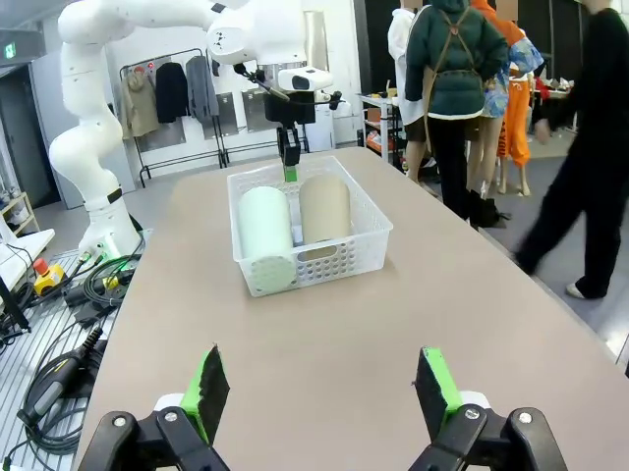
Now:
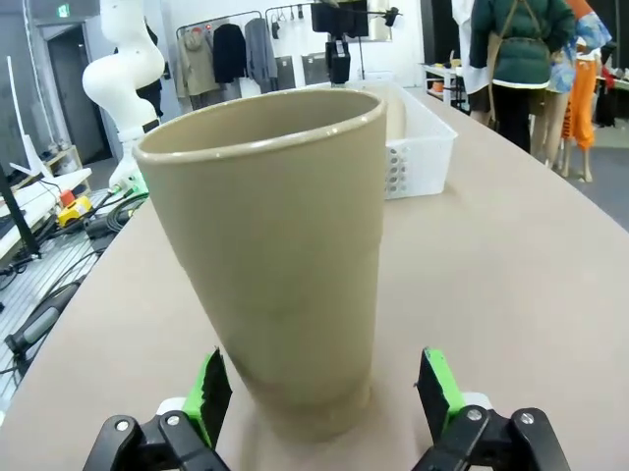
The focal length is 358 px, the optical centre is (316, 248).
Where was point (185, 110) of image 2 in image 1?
[130, 152]
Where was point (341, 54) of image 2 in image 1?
[292, 144]
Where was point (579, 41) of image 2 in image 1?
[512, 66]
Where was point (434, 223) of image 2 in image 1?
[378, 299]
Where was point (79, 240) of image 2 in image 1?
[57, 308]
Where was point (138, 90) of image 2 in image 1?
[100, 160]
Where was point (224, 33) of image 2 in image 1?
[166, 72]
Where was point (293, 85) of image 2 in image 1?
[234, 122]
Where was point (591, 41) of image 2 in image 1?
[523, 66]
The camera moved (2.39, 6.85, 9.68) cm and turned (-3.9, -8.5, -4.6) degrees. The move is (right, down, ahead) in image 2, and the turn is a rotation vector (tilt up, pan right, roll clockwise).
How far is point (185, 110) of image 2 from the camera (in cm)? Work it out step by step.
In image 1: (130, 152)
Lens distortion: too large to triangulate
Estimated depth ~ 358.6 cm
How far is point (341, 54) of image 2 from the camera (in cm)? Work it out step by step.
In image 1: (292, 144)
Lens distortion: too large to triangulate
Estimated depth ~ 47.2 cm
